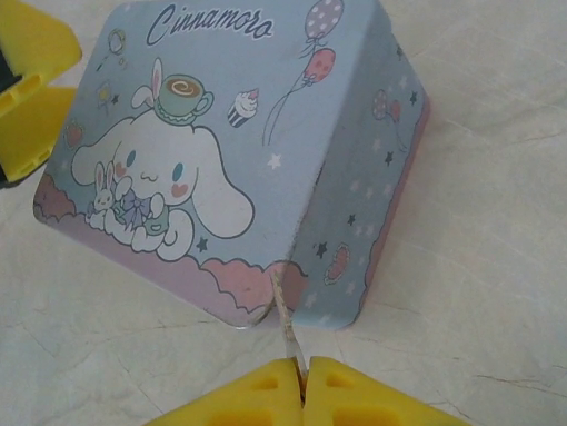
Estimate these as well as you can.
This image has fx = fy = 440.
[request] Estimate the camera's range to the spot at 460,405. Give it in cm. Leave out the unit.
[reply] 16.8
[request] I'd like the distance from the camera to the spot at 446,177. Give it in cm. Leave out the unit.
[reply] 19.5
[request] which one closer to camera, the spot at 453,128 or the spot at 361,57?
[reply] spot at 361,57
